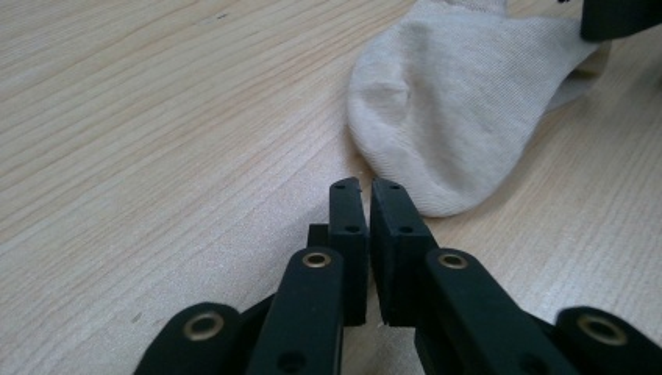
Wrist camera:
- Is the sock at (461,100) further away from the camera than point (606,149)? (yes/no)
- no
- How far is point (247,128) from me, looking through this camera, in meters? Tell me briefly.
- From the viewpoint of this photo, point (247,128) is 0.137 m away.
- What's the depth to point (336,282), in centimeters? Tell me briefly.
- Point (336,282) has a depth from the camera of 6.2 cm.
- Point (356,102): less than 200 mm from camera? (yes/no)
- yes
